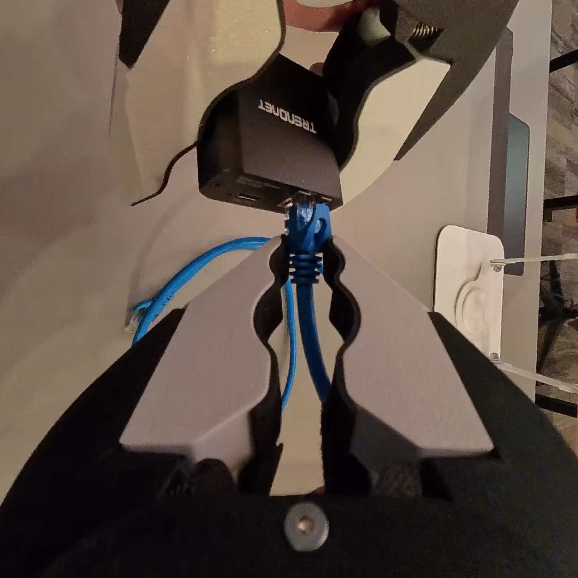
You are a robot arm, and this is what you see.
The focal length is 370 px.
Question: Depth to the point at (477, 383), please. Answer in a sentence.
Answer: Looking through the camera, the point at (477, 383) is about 75 mm away.

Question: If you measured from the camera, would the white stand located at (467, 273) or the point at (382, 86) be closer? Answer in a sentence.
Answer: When the white stand located at (467, 273) and the point at (382, 86) are compared by distance to the camera, the closer is the point at (382, 86).

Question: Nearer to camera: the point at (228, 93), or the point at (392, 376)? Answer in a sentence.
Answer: Between the point at (228, 93) and the point at (392, 376), the one more in the foreground is the point at (392, 376).

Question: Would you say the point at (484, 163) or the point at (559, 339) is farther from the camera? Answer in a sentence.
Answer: In this photo, of the point at (484, 163) and the point at (559, 339), the more distant one is the point at (559, 339).

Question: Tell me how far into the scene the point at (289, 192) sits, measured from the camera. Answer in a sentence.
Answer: Looking through the camera, the point at (289, 192) is about 121 mm away.

